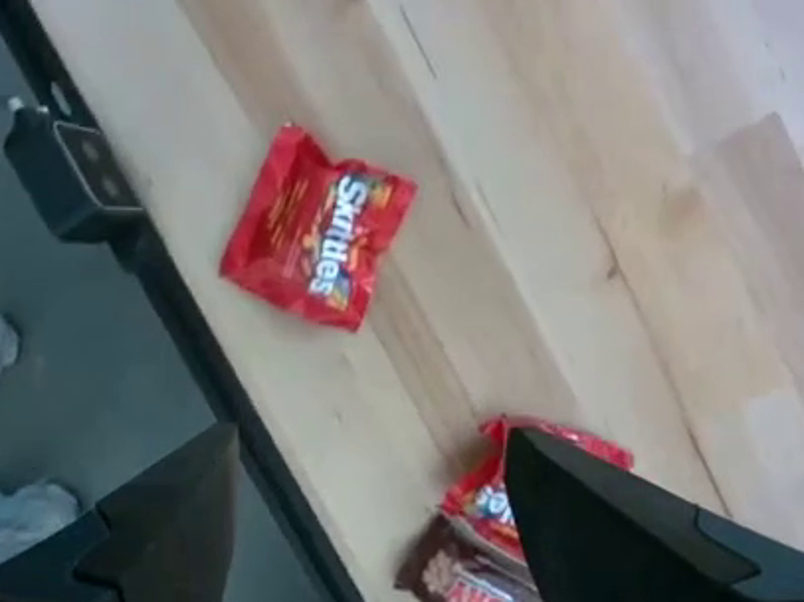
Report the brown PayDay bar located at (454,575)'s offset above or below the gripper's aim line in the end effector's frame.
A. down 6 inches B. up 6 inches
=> A. down 6 inches
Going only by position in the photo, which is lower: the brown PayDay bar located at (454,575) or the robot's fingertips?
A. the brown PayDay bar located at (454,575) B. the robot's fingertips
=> A. the brown PayDay bar located at (454,575)
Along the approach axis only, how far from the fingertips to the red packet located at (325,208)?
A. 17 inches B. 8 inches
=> B. 8 inches
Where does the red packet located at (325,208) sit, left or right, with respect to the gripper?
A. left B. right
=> A. left
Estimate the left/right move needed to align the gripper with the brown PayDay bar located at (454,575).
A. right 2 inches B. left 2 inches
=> A. right 2 inches
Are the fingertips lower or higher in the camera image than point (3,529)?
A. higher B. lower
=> A. higher
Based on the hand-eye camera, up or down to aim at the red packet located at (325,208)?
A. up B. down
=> A. up
